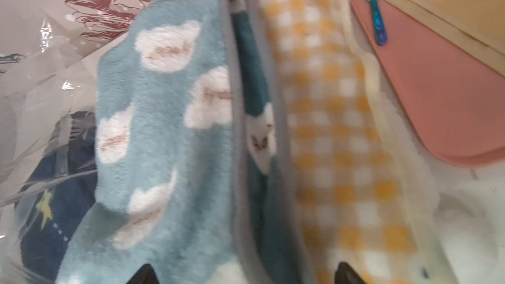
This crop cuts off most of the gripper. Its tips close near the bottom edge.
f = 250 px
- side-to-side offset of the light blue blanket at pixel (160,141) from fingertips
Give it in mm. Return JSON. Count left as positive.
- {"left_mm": 67}
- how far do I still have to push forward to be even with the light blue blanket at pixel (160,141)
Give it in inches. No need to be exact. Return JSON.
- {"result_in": 5}
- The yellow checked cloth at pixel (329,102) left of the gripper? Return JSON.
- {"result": false}
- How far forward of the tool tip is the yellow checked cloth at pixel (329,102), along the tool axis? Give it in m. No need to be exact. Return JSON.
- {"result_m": 0.12}
